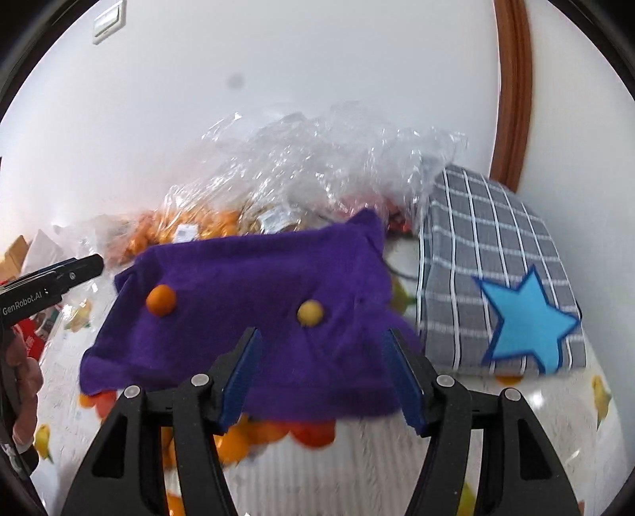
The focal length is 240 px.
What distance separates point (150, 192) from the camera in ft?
1.328

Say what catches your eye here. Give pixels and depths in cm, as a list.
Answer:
- orange fruit [161, 300]: 25.0 cm
- blue star [529, 321]: 19.6 cm
- smaller yellow fruit [310, 312]: 23.7 cm
- purple cloth [246, 278]: 30.3 cm

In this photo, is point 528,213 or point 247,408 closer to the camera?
point 247,408

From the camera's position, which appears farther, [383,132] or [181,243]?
[181,243]

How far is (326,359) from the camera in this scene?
0.699 feet

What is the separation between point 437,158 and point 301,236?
0.212 meters

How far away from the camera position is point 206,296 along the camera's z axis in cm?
28.4

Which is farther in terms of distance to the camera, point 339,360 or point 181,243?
point 181,243

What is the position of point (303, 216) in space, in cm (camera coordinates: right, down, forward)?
(-2.7, -7.5, 33.8)

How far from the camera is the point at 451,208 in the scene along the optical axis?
0.970 feet

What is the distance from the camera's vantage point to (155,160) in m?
0.367

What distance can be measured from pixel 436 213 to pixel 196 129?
42.5cm

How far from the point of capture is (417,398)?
0.067m

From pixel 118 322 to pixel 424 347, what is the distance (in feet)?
1.174

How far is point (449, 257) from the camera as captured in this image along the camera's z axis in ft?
0.857

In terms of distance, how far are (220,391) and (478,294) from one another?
269 mm

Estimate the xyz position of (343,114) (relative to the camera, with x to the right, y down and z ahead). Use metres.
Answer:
(0.022, -0.170, 0.229)

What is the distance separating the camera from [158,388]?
16.7cm
